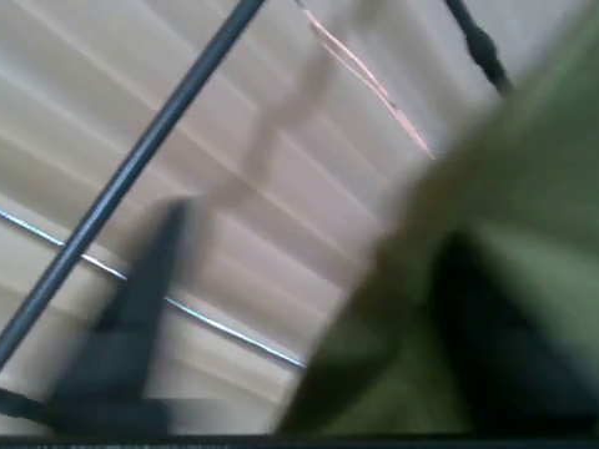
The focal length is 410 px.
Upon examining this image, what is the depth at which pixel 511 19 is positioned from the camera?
95.7 centimetres

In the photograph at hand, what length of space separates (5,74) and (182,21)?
0.846 ft

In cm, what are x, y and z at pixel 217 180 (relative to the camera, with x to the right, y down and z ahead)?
(-14.9, -8.0, 71.8)

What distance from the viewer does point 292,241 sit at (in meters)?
0.840

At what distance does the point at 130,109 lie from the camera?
603mm

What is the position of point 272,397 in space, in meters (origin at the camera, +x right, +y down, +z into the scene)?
(-0.067, 0.413, 0.969)

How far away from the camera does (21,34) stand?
503 millimetres

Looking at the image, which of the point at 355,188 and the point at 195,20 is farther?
the point at 355,188

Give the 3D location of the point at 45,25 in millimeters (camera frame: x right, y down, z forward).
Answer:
(-344, -271, 516)

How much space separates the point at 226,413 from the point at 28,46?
0.778 metres

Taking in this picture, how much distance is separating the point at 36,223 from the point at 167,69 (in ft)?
1.002

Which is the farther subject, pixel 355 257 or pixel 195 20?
pixel 355 257

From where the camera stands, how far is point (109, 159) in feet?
1.985

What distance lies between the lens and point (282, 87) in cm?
71.9

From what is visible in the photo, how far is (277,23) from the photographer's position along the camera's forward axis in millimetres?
678

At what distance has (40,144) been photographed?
55.5cm

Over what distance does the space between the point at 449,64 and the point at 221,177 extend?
552 millimetres

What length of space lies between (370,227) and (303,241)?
0.162 metres

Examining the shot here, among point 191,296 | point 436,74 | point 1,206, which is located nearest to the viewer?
point 1,206

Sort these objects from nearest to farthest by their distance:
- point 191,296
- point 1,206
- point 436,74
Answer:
1. point 1,206
2. point 191,296
3. point 436,74

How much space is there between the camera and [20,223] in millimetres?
552

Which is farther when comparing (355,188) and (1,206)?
(355,188)

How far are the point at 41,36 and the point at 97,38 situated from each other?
2.84 inches
